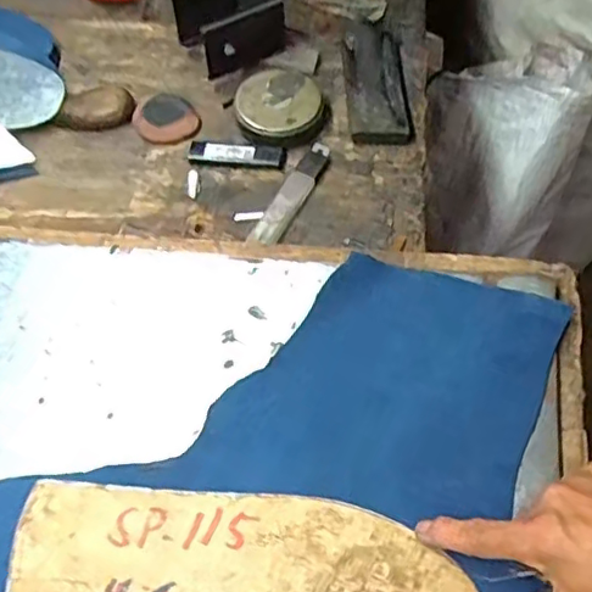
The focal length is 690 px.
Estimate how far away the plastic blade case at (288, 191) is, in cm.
57.8
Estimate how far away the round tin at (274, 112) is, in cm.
61.0
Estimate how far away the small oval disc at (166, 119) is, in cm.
61.0
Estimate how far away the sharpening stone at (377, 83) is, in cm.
63.7
